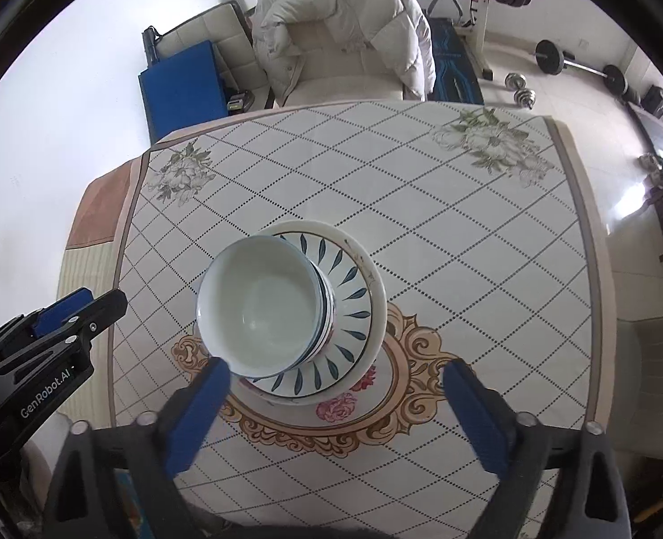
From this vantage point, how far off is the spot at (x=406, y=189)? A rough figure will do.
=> 325 mm
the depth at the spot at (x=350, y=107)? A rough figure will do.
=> 378 mm
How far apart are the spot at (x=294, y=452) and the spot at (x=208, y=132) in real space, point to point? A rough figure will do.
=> 543 mm
